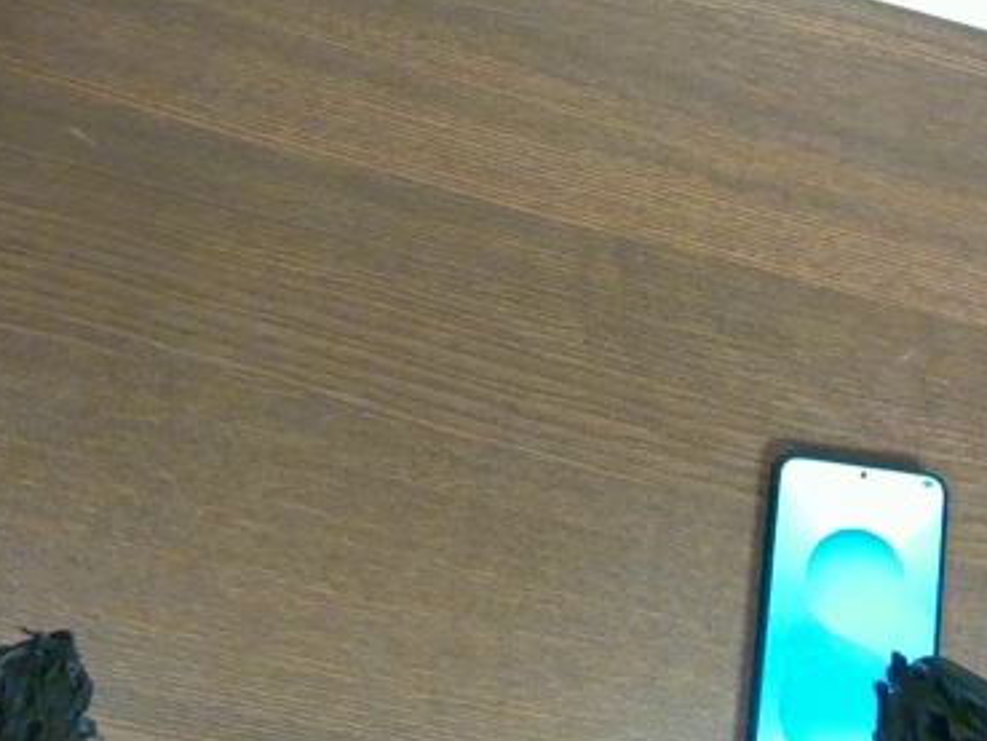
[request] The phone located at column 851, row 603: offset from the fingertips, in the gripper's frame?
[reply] right 5.8 inches / down 6.6 inches / forward 8.5 inches
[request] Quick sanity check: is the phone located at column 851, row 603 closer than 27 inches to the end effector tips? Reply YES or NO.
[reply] YES
